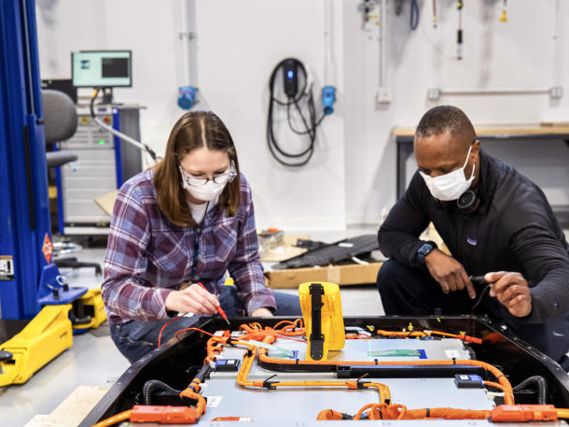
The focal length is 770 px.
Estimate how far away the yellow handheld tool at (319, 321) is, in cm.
171.4
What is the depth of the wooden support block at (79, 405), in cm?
251.0
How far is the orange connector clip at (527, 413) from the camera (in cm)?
122.5
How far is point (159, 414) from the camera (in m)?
1.248
